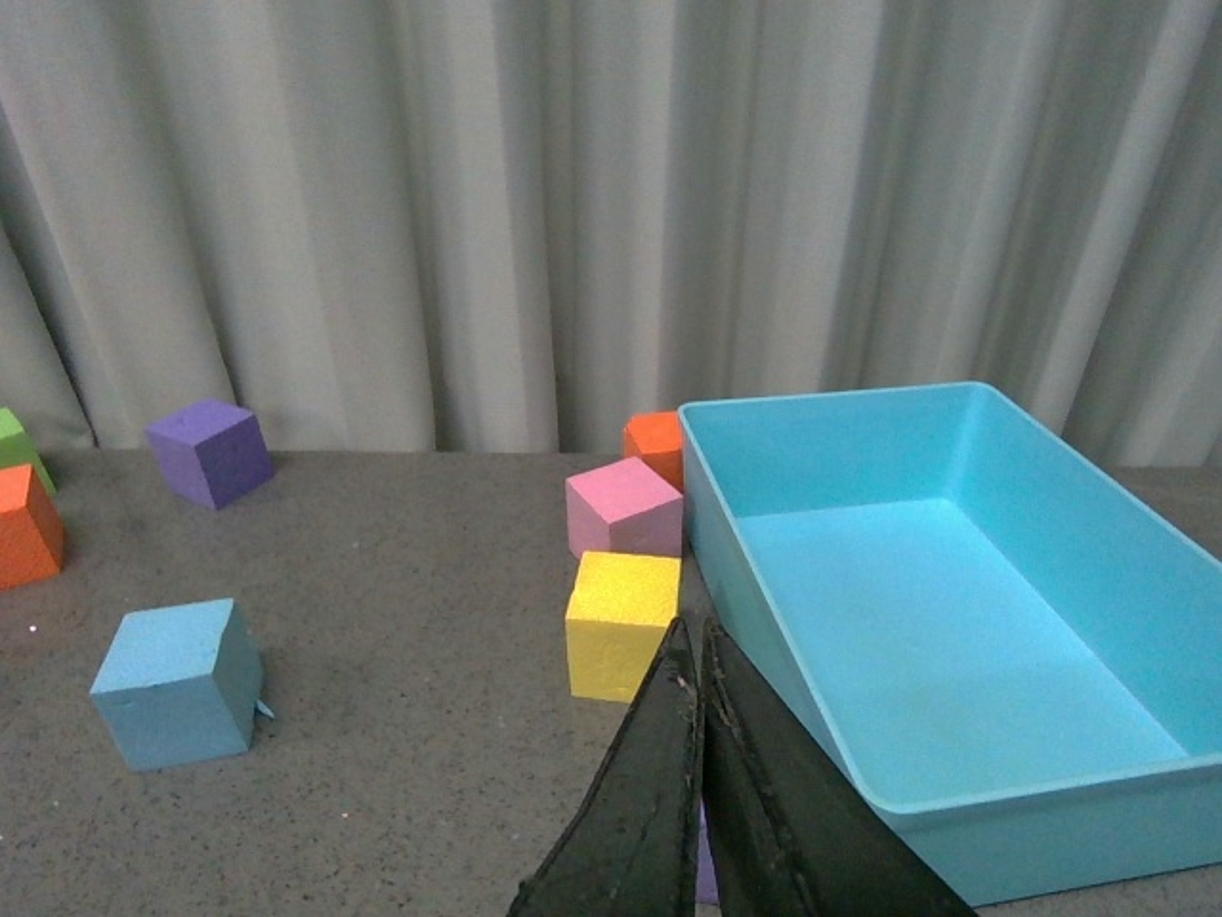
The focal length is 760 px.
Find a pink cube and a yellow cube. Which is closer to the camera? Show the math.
Pink cube: pixel (623, 505), depth ≈ 49.8 cm
Yellow cube: pixel (623, 621), depth ≈ 39.8 cm
Comparison: 39.8 < 49.8
Closer: yellow cube
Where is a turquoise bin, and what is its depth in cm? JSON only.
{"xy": [1032, 841], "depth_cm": 29.8}
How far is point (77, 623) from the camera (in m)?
0.498
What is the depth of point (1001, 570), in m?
0.534
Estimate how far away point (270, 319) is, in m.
0.643
